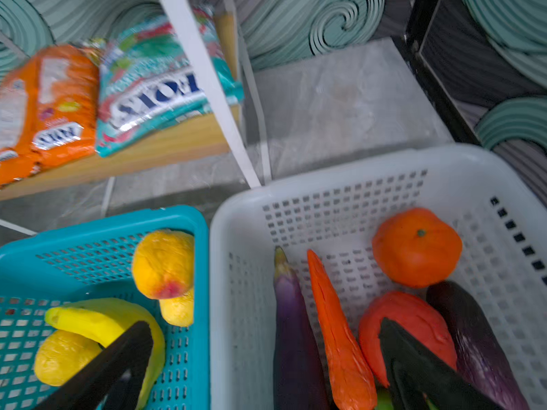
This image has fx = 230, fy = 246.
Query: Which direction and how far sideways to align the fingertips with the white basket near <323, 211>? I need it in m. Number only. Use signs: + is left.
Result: -0.068
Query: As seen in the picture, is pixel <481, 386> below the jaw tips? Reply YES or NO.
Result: YES.
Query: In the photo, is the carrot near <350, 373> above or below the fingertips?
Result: Below.
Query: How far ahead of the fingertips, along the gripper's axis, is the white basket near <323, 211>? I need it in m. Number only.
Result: 0.154
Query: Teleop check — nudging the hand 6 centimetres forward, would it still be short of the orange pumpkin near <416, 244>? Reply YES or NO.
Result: YES.
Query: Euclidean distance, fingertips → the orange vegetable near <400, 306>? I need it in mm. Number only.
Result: 161
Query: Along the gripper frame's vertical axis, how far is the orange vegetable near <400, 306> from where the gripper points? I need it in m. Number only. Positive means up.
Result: -0.076
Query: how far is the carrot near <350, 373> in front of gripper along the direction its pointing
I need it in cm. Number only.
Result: 4.8
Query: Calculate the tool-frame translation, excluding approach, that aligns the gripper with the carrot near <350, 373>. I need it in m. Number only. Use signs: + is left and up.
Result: [-0.074, -0.117]
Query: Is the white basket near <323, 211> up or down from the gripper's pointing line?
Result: down
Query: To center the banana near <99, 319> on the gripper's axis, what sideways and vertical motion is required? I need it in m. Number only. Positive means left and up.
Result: [0.170, -0.126]
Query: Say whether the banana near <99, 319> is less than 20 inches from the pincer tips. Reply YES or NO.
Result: YES.
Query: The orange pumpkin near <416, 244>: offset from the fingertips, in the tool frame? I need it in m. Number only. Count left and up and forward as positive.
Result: [-0.141, -0.038, 0.107]
